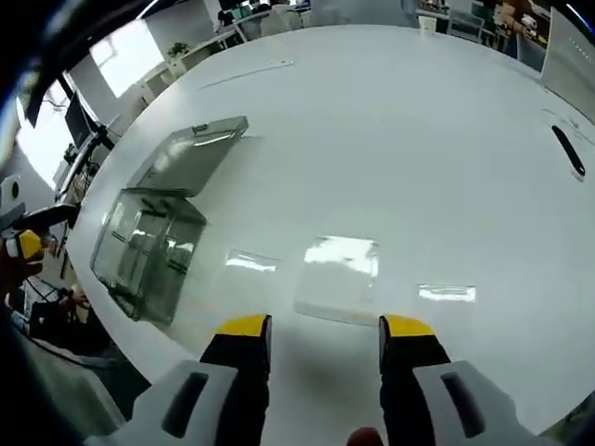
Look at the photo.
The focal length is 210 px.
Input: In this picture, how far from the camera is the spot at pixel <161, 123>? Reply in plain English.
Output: The depth is 16.7 inches.
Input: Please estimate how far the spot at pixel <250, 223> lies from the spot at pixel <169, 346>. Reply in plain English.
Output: It's about 5.7 inches.
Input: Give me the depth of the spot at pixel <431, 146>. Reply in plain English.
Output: 6.7 inches or so.
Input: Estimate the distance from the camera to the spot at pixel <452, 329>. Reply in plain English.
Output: Its depth is about 3.8 inches.
